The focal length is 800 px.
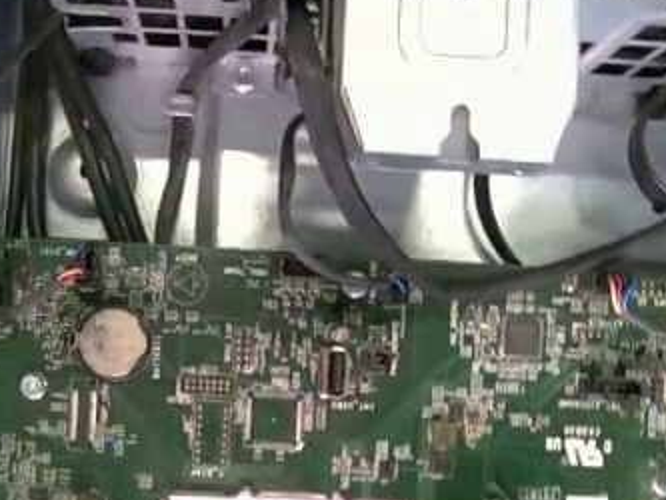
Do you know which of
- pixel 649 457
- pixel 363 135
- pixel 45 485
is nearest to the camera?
pixel 363 135

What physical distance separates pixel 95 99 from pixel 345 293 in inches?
4.04

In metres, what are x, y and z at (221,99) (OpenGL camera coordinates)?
(-0.036, 0.048, -0.259)

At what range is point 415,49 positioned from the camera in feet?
0.550

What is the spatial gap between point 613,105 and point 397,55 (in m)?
0.135

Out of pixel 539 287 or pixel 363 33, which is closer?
pixel 363 33

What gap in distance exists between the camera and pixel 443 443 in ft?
0.779

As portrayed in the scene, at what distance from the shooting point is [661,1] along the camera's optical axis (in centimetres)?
21.8

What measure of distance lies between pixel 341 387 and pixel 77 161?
111 mm

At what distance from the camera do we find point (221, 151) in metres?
0.258

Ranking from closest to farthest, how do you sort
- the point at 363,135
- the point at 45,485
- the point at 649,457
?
the point at 363,135 < the point at 45,485 < the point at 649,457

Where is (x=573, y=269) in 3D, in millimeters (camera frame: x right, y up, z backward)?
(70, -6, -241)

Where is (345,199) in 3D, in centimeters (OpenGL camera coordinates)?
(0.2, 1.1, -18.2)

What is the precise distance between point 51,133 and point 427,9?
0.452 ft

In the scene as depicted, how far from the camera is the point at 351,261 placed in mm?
243

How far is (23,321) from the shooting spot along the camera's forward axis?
0.748 ft

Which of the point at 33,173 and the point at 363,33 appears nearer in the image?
the point at 363,33

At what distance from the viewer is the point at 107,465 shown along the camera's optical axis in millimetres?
225

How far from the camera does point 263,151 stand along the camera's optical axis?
0.259 metres

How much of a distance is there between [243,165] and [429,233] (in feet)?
0.208

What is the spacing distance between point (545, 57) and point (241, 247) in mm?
116

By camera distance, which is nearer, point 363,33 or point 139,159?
point 363,33

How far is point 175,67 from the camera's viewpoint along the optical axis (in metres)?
0.262
